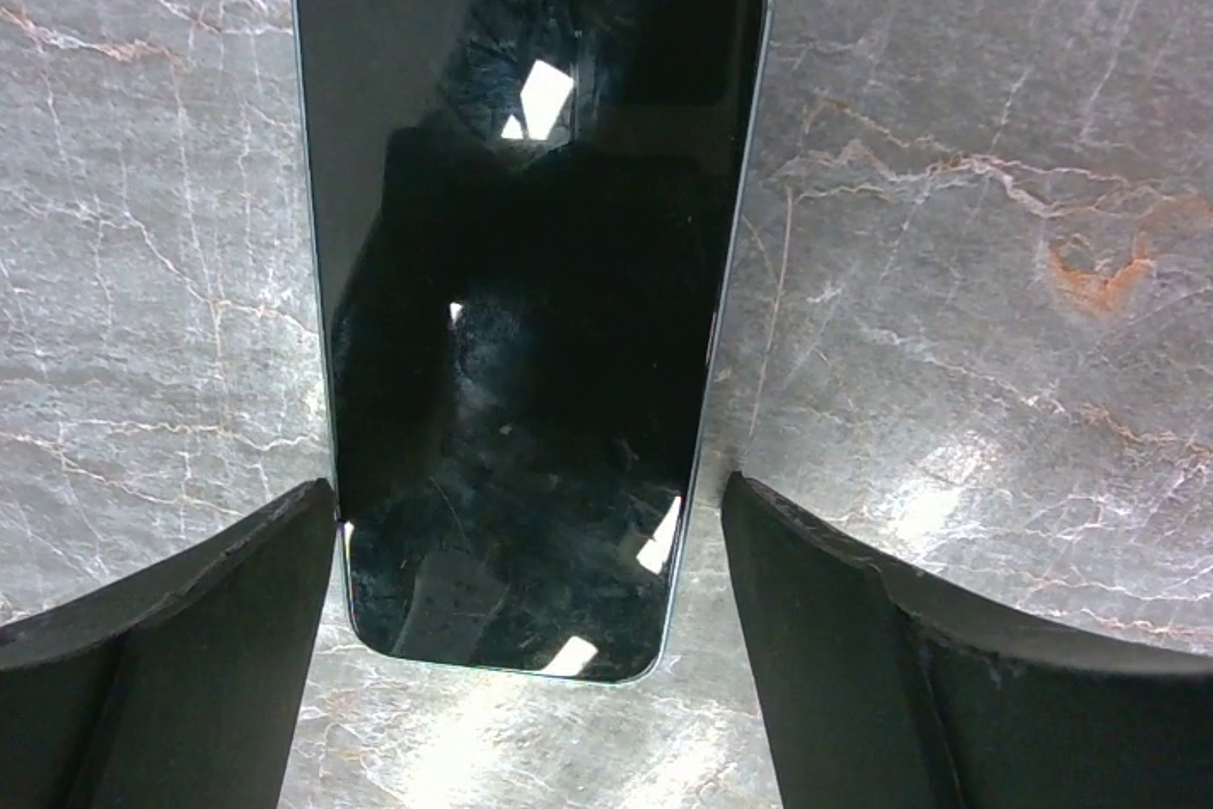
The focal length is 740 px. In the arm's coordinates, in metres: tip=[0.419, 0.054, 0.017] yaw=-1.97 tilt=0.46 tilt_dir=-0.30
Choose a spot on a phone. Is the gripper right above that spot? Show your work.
Phone: at (529, 116)
Going straight down, the gripper lands at: (530, 493)
Error right in the image ≈ 0.000 m
Error up in the image ≈ 0.072 m
Image right, in the arm's axes = (cos(yaw), sin(yaw)) = (cos(-1.97), sin(-1.97)) = (-0.389, -0.921)
Image up, in the arm's axes = (-sin(yaw), cos(yaw)) = (0.921, -0.389)
Move = error right × image right + error up × image up = 0.000 × (-0.389, -0.921) + 0.072 × (0.921, -0.389) = (0.066, -0.028) m
New position = tip + move = (0.419, 0.054) + (0.066, -0.028) = (0.485, 0.026) m
Length of the move = √(0.066² + (-0.028)²) = 0.072 m
Lined up (within 0.02 m)? 0.072 ≥ 0.02, so no
